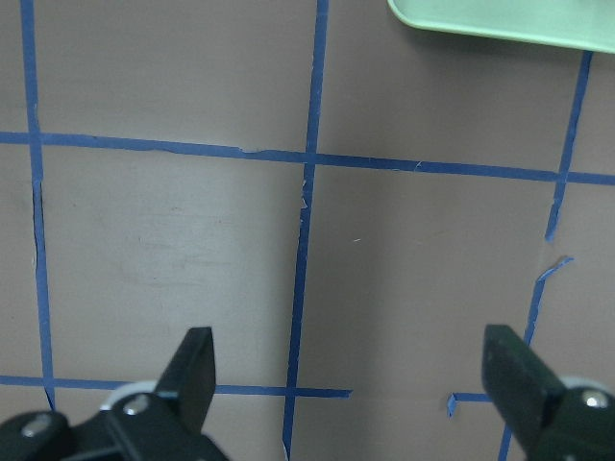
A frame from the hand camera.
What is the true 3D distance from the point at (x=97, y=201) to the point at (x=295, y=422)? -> 29.4 cm.
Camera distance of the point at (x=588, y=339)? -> 46.7 cm.
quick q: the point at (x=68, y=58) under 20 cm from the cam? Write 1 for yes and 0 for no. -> 0
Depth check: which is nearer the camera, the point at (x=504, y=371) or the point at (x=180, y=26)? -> The point at (x=504, y=371).
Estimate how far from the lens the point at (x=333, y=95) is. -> 39.5 cm.
